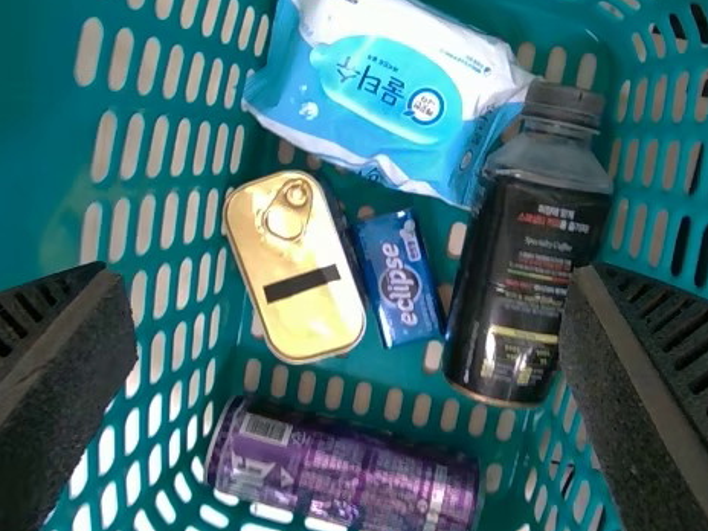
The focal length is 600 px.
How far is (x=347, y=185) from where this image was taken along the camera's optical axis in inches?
13.94

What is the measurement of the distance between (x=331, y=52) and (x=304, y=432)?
0.682 feet

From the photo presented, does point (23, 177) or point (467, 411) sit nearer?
point (23, 177)

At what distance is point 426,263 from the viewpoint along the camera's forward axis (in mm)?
336

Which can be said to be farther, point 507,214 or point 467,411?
point 467,411

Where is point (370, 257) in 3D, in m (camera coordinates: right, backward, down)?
(0.009, -0.338, -0.005)

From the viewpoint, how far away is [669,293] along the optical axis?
0.099 m

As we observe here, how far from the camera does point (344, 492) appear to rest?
0.334 meters

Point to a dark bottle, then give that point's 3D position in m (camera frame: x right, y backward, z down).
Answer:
(525, 251), at (0.083, -0.283, -0.007)

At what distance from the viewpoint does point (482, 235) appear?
0.293 meters

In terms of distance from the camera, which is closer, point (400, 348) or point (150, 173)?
point (150, 173)

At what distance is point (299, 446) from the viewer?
340 millimetres

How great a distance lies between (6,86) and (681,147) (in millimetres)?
249

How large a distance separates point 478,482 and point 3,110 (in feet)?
0.948

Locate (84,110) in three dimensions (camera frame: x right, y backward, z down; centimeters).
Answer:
(-9.1, -20.3, -5.3)

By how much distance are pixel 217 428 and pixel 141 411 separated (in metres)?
0.058

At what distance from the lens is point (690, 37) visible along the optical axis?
0.239m

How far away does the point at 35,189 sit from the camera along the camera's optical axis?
0.191 meters
